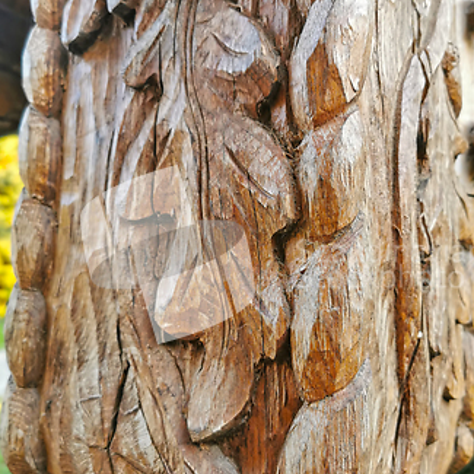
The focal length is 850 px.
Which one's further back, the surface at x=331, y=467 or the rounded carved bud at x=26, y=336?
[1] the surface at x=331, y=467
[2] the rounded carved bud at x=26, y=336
[2] the rounded carved bud at x=26, y=336
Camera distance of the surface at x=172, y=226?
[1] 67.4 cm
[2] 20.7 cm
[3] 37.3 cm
[1] 67.4 cm
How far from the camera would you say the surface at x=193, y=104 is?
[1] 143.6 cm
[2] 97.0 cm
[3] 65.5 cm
[3] 65.5 cm
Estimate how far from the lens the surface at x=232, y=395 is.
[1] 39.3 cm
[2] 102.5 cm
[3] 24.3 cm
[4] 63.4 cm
[4] 63.4 cm
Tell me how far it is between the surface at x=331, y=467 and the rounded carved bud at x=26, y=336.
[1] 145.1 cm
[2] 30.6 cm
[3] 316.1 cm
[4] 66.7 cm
[2] 30.6 cm
